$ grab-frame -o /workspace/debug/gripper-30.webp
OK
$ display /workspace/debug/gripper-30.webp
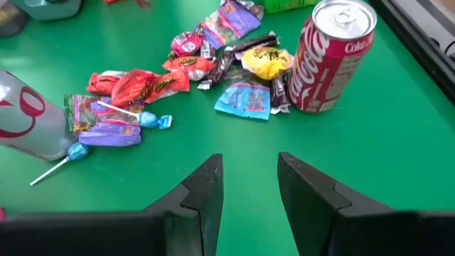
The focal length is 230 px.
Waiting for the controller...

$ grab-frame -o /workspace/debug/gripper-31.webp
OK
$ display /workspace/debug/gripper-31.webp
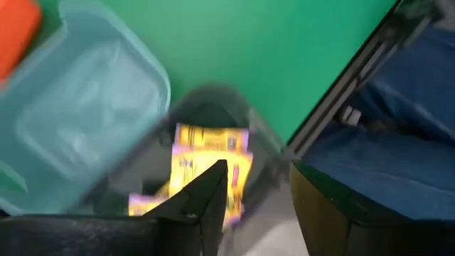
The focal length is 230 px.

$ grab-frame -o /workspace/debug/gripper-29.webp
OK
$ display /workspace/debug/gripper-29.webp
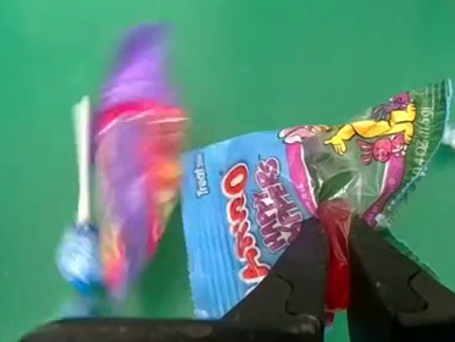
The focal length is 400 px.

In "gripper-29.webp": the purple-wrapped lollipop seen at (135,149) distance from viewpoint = 14.7 cm
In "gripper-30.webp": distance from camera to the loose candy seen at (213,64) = 32.8 cm
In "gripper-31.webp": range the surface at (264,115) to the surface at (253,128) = 1.9 cm
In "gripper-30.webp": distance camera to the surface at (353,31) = 19.7 cm
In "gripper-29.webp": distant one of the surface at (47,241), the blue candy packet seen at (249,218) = The surface at (47,241)
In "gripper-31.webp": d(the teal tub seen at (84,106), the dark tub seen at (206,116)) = 11.9 cm
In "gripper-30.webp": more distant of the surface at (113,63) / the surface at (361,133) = The surface at (113,63)
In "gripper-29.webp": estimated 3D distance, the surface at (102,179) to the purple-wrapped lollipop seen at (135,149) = 1.6 cm
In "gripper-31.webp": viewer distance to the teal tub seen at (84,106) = 22.3 cm
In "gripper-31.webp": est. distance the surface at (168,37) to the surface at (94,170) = 15.2 cm
